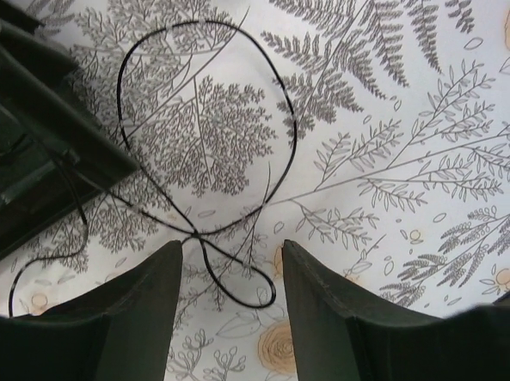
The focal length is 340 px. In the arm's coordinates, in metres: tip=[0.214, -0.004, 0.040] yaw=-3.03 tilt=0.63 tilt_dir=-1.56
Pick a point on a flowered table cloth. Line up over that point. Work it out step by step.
Flowered table cloth: at (394, 191)
Spot straight below the gripper: (228, 228)
Gap right in the picture ≈ 0.090 m
Gap up in the picture ≈ 0.018 m
Picture right, in the arm's axes = (cos(yaw), sin(yaw)) = (cos(-3.03), sin(-3.03)) = (-0.994, -0.111)
Picture up, in the arm's axes = (-sin(yaw), cos(yaw)) = (0.111, -0.994)
Move = gap right * picture right + gap up * picture up = 0.090 * (-0.994, -0.111) + 0.018 * (0.111, -0.994) = (-0.087, -0.028) m
New position = tip + move = (0.214, -0.004) + (-0.087, -0.028) = (0.127, -0.032) m
Distance to move = sqrt((-0.087)^2 + (-0.028)^2) = 0.091 m
Lined up to begin with (within 0.02 m)? 0.091 >= 0.02, so no
